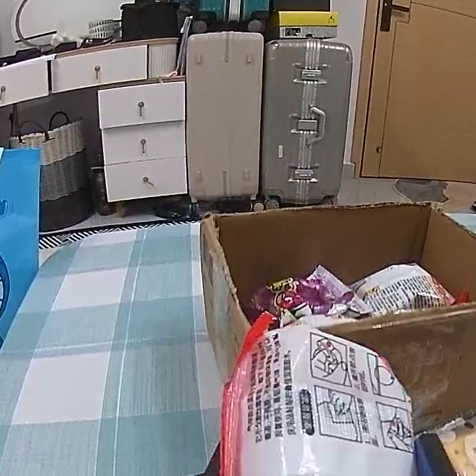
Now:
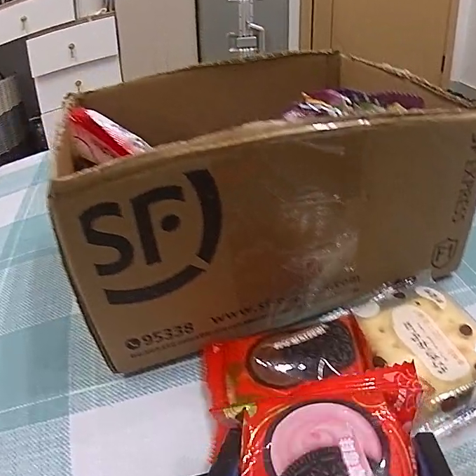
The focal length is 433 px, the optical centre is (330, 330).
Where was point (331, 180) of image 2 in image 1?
[440, 349]
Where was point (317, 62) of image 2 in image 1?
[411, 212]
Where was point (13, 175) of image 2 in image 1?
[110, 248]
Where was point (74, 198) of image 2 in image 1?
hidden
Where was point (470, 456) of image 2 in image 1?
out of view
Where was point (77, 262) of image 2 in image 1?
hidden
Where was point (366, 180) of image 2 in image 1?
[461, 348]
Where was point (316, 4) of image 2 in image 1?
[373, 91]
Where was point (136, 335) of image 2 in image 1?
hidden
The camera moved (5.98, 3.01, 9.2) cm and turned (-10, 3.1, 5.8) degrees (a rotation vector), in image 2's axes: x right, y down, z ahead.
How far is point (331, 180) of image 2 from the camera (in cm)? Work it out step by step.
Match in image 1: (440, 349)
Lens distortion: too large to triangulate
Estimated depth: about 21.1 cm
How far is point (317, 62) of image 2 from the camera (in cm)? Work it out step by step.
Match in image 1: (411, 212)
Lens distortion: too large to triangulate
Estimated depth: about 33.8 cm
